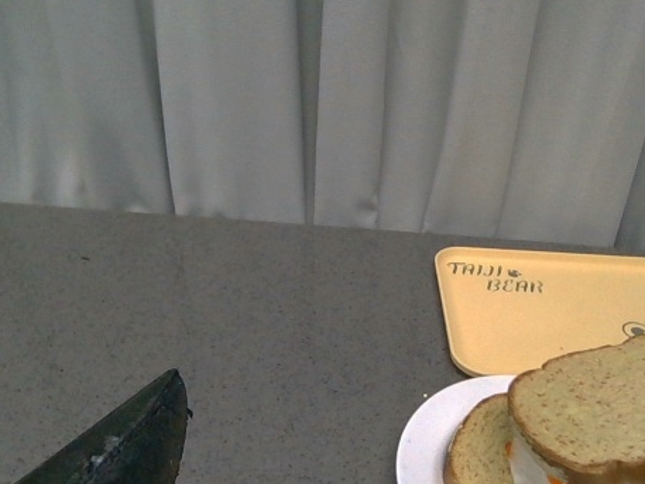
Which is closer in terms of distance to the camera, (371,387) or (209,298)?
(371,387)

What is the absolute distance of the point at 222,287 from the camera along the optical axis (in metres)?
0.622

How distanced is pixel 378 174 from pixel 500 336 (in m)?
0.269

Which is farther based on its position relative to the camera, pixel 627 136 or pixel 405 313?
pixel 627 136

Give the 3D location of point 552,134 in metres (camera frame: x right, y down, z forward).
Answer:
(0.272, -0.127, 0.659)

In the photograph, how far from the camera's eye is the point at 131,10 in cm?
65.7

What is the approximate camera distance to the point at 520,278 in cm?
64.5

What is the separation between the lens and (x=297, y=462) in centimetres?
41.1

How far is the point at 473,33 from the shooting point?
1.983ft

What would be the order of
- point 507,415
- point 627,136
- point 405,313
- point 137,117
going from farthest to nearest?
1. point 137,117
2. point 627,136
3. point 405,313
4. point 507,415

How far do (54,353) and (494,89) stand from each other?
0.526m

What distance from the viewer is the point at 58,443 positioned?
428mm

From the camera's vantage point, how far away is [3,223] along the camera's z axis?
74.2 cm

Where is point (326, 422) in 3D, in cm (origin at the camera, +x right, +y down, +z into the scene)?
(0.3, 14.6, 44.8)

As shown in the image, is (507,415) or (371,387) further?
(371,387)

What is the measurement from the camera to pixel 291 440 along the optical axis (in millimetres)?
429

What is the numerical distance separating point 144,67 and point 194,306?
0.979 ft

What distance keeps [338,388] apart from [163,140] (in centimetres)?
42.4

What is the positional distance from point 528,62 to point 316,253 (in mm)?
324

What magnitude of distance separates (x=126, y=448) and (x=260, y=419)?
390 millimetres

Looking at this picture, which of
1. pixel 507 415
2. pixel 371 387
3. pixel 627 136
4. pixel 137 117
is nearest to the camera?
pixel 507 415

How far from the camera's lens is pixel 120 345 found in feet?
1.749

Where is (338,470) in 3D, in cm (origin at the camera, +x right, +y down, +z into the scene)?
(1.1, 16.9, 40.4)
